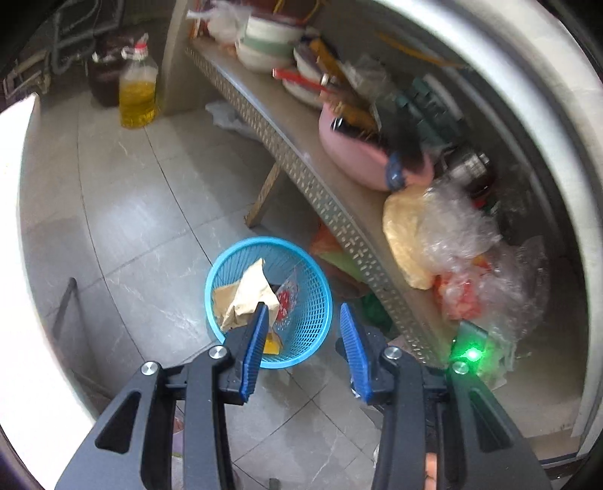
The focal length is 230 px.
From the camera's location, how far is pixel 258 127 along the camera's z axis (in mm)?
421

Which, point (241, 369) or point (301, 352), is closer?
point (241, 369)

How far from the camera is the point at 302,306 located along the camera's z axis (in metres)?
0.541

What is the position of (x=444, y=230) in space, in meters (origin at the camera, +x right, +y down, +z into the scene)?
(0.245, -0.041, 0.344)

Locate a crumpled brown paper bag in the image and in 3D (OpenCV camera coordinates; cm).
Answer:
[249,290], at (-9.0, 6.3, 38.7)

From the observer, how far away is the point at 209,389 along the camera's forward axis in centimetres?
5.7

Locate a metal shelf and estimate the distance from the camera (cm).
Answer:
[302, 166], 39.5 cm

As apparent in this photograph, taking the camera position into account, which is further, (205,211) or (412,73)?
(205,211)

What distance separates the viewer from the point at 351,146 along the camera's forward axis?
0.342 metres

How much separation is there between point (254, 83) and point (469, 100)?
0.528 m

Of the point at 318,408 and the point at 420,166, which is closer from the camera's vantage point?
the point at 420,166

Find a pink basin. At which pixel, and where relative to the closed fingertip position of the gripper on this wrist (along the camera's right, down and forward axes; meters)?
(362, 158), offset (0.099, -0.190, 0.218)

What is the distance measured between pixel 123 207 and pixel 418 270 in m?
0.780

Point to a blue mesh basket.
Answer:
(313, 279)

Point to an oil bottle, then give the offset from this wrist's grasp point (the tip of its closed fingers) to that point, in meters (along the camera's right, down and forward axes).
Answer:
[138, 94], offset (-0.594, -0.612, 0.399)

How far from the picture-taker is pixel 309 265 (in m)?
0.484

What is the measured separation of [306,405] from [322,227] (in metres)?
0.528

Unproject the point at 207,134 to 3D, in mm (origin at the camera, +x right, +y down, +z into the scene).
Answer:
(-369, -467, 772)

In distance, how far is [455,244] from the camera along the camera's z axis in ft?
1.093

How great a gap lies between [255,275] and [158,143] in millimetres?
681

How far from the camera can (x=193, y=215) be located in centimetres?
63.8

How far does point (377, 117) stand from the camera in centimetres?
32.4
